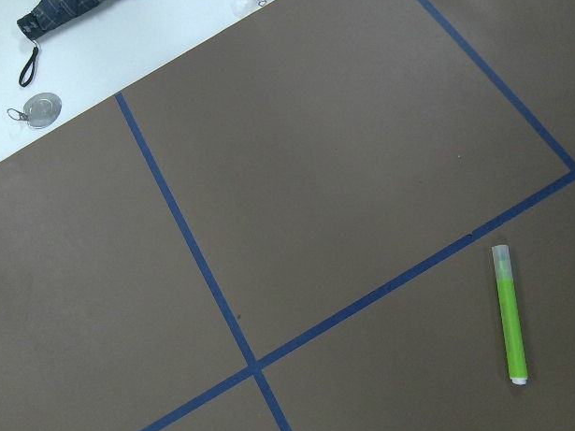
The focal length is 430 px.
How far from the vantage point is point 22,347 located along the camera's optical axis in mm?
501

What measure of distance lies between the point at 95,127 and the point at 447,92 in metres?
0.447

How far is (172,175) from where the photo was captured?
53.6 cm

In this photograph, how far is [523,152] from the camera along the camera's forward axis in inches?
18.82

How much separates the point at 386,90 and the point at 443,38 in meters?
0.097

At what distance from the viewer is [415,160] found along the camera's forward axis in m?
0.494

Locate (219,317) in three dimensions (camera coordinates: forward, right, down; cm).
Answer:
(47.7, -7.5, 11.2)

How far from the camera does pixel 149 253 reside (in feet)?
1.676

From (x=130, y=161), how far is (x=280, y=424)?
1.177 feet

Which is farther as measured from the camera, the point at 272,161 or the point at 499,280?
the point at 272,161

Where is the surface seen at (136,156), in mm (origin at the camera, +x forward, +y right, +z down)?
(551, -191, -75)

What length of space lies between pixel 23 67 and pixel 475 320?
80.8 cm

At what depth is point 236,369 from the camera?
18.05 inches

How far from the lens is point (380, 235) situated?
47.6 cm

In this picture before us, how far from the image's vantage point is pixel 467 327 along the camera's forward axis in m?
0.436

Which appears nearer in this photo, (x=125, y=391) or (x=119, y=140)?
(x=125, y=391)

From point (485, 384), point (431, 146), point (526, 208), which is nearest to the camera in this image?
point (485, 384)

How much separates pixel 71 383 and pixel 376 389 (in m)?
0.333

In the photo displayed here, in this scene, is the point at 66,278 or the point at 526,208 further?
the point at 66,278

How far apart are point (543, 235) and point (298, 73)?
33.7 centimetres

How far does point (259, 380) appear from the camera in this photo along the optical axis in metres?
0.452

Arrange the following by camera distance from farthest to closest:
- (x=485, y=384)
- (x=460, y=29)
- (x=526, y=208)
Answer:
(x=460, y=29), (x=526, y=208), (x=485, y=384)

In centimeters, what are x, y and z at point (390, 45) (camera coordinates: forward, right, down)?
(54.2, 12.8, -21.2)
